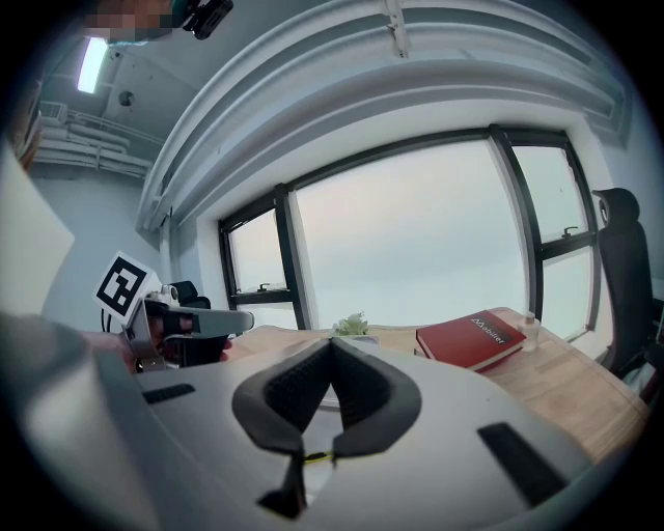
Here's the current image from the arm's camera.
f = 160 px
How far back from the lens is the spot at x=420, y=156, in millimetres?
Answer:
Roughly 835 millimetres from the viewpoint.
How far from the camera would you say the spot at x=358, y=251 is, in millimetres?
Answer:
Somewhere near 1036 millimetres.
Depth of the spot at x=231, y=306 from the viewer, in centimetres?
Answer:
Close to 148.0 centimetres.
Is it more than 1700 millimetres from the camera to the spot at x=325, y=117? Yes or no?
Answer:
No
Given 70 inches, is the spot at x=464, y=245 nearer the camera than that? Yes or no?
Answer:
Yes
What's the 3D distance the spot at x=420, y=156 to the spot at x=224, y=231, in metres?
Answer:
Straight line: 1.915 metres.
